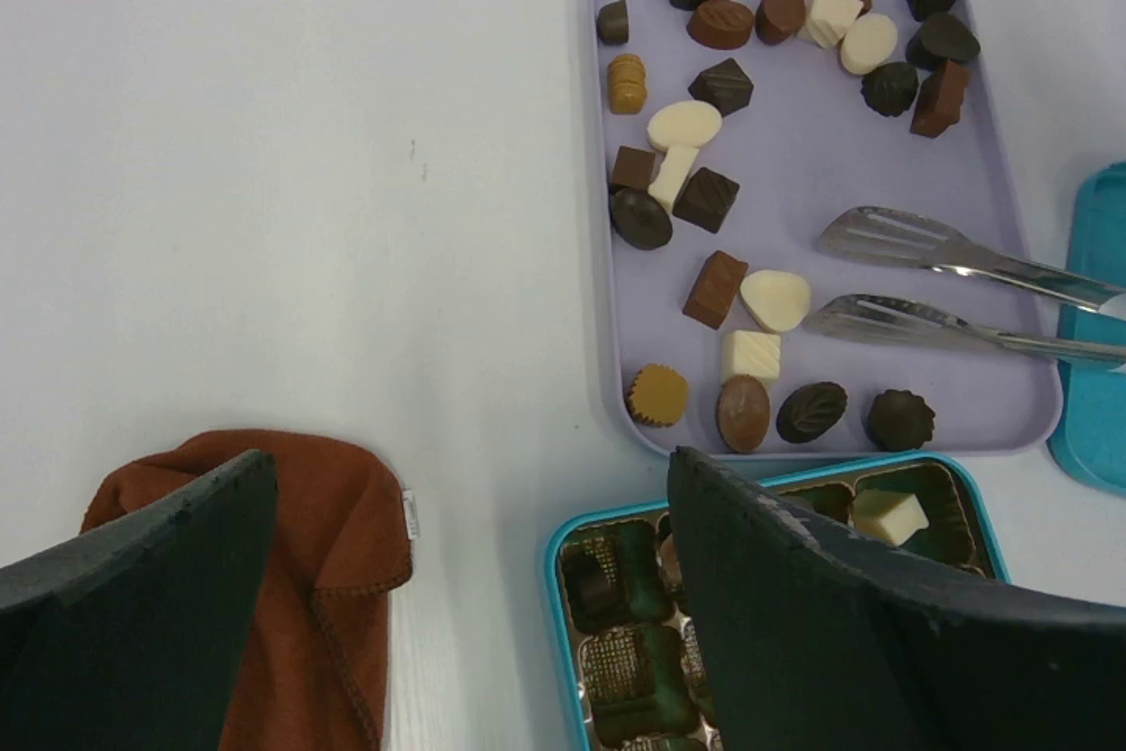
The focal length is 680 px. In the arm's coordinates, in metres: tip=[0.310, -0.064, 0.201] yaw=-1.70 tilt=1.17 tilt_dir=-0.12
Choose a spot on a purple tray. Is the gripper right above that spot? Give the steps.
Purple tray: at (820, 157)
Where the gripper would land: (484, 526)
Offset right in the picture ≈ 0.190 m
Offset up in the picture ≈ 0.197 m
Picture right, in the arm's axes = (cos(yaw), sin(yaw)) = (cos(-1.70), sin(-1.70)) = (-0.129, -0.992)
Picture up, in the arm's axes = (-sin(yaw), cos(yaw)) = (0.992, -0.129)
Move = offset right × picture right + offset up × picture up = 0.190 × (-0.129, -0.992) + 0.197 × (0.992, -0.129) = (0.171, -0.214) m
Goal = tip + move = (0.310, -0.064) + (0.171, -0.214) = (0.481, -0.278) m
Distance to move = √(0.171² + (-0.214)²) = 0.274 m
Lined up (within 0.02 m)? 0.274 ≥ 0.02, so no
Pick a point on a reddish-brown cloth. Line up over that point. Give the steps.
Reddish-brown cloth: at (313, 676)
Where the gripper would land: (484, 526)
Offset right in the picture ≈ -0.074 m
Offset up in the picture ≈ -0.065 m
Picture right, in the arm's axes = (cos(yaw), sin(yaw)) = (cos(-1.70), sin(-1.70)) = (-0.129, -0.992)
Picture up, in the arm's axes = (-sin(yaw), cos(yaw)) = (0.992, -0.129)
Move = offset right × picture right + offset up × picture up = -0.074 × (-0.129, -0.992) + (-0.065) × (0.992, -0.129) = (-0.055, 0.082) m
Goal = tip + move = (0.310, -0.064) + (-0.055, 0.082) = (0.255, 0.018) m
Distance to move = √((-0.055)² + 0.082²) = 0.099 m
Lined up to begin with (within 0.02 m)? 0.099 ≥ 0.02, so no
